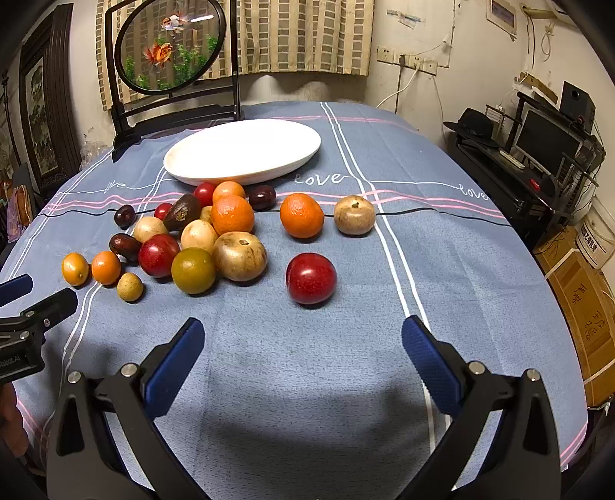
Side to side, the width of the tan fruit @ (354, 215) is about 41 mm.
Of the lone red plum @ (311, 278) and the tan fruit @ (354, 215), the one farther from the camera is the tan fruit.
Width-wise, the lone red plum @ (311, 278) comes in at 36 mm.
